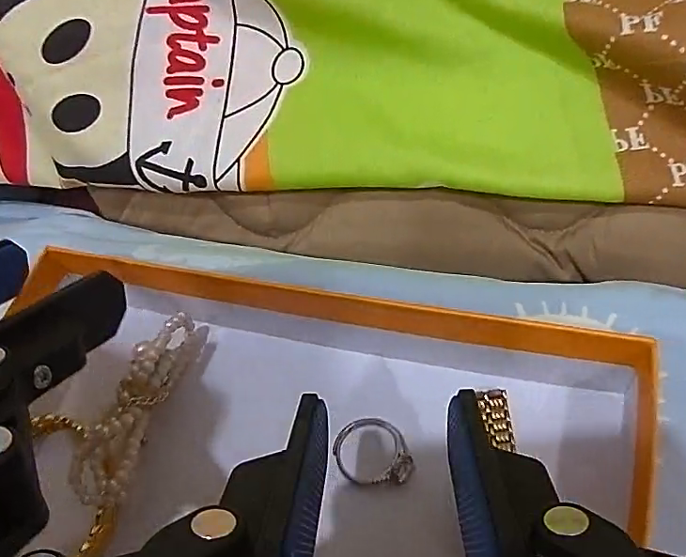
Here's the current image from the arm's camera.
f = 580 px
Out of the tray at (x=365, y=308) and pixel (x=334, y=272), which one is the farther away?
Pixel (x=334, y=272)
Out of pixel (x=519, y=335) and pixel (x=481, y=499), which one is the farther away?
Pixel (x=519, y=335)
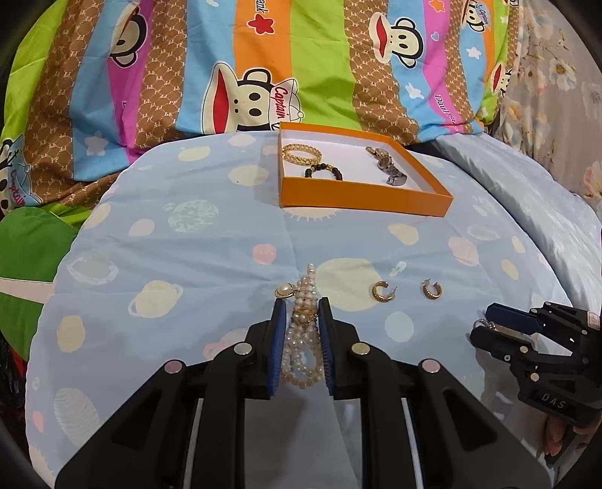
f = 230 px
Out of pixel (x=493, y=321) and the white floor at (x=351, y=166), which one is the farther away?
The white floor at (x=351, y=166)
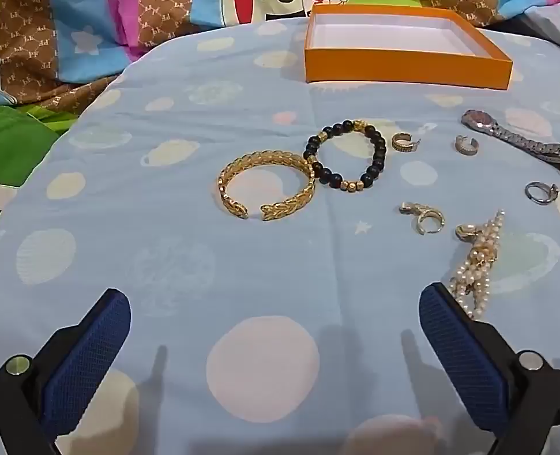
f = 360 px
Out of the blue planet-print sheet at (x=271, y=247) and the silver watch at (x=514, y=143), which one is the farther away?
The silver watch
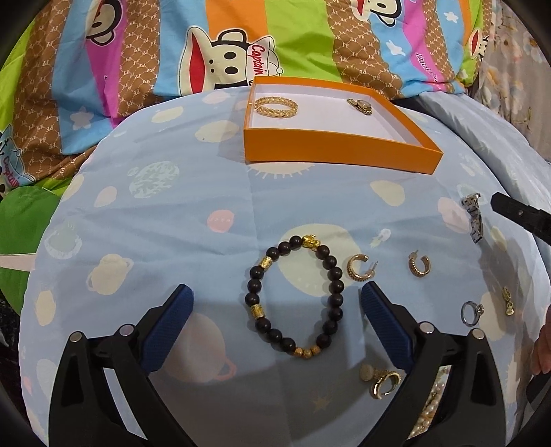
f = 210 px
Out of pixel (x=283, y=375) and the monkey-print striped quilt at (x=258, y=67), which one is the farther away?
The monkey-print striped quilt at (x=258, y=67)
